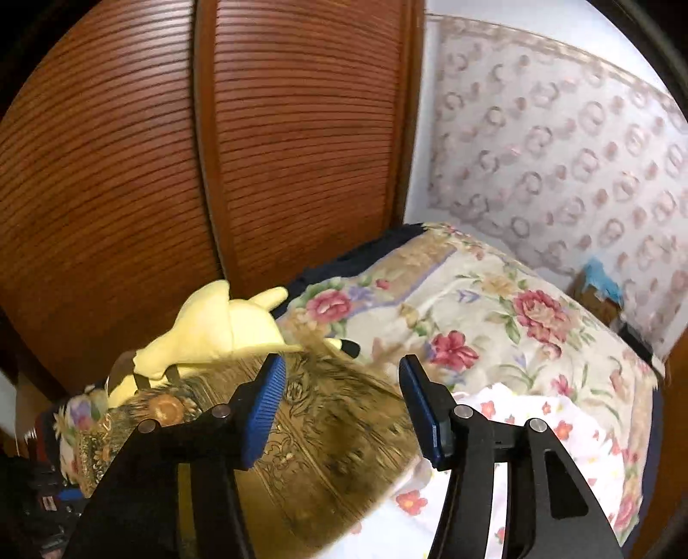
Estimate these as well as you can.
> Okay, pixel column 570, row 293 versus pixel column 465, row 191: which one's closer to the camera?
pixel column 570, row 293
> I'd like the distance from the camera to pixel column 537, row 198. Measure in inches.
46.5
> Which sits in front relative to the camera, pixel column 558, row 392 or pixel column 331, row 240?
pixel column 558, row 392
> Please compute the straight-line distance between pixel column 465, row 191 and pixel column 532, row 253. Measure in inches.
23.5
